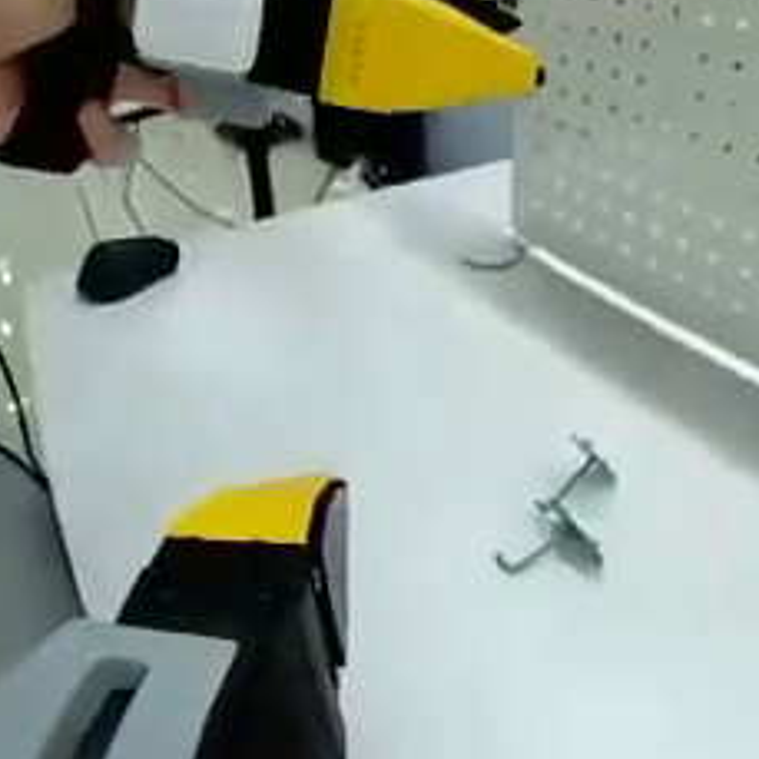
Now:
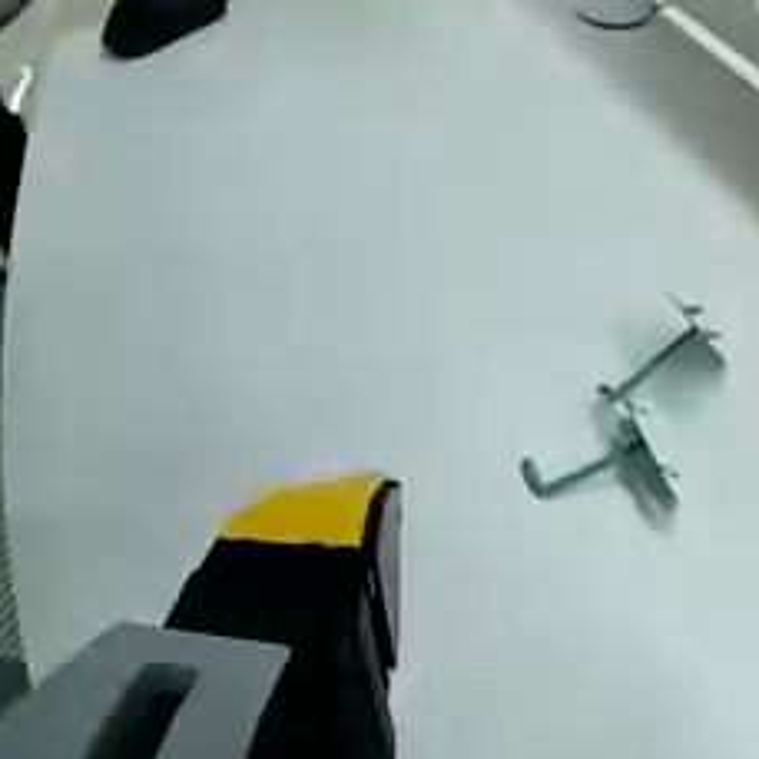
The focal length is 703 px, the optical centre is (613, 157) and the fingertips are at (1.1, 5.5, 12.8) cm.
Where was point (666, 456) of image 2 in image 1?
[589, 539]
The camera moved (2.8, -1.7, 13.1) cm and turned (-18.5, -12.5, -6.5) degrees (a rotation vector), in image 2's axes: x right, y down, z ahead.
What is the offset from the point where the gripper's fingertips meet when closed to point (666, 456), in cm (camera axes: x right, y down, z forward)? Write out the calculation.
Same point in image 1: (589, 539)
Lens distortion: too large to triangulate
Estimated depth ≈ 22.2 cm
Right of the camera ≈ 1.8 cm
Down from the camera ≈ 10.1 cm
From the fingertips = (right, down, depth) - fingertips = (1.8, 10.1, 22.2) - (1.1, 5.5, 12.8) = (0.7, 4.6, 9.4) cm
Between the fingers? no
